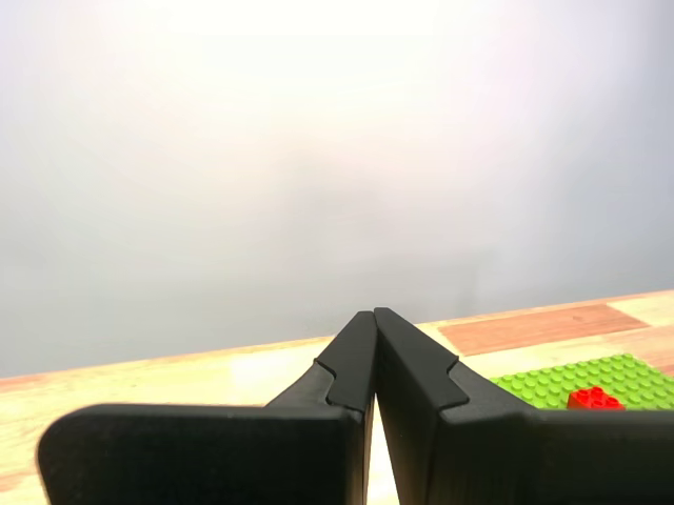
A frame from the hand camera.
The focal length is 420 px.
Looking at the red brick at pixel column 594, row 399 and pixel column 521, row 119, the one further back is pixel column 521, row 119.
Pixel column 527, row 295 sits 125.3 cm from the camera.
Of the two, pixel column 353, row 142 and pixel column 601, row 331, the farther is pixel column 353, row 142.
